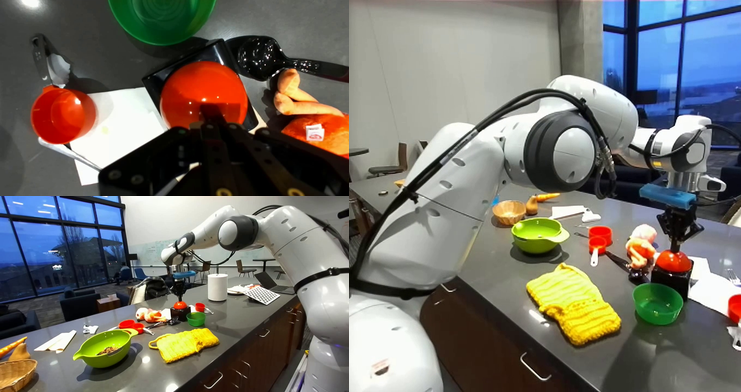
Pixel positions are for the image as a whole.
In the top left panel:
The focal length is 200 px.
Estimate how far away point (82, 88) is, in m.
0.293
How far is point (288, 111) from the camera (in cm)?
26.5
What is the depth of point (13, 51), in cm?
28.1
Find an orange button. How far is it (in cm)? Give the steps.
Position in the image: (200, 87)
Opposite edges: (160, 97), (245, 90)
Span in the image = √((245 − 160)² + (97 − 90)²) = 85 px
True span ≈ 8.2 cm
Depth = focal length × true span ÷ span in the image = 200 × 8.2 ÷ 85 = 19.3 cm
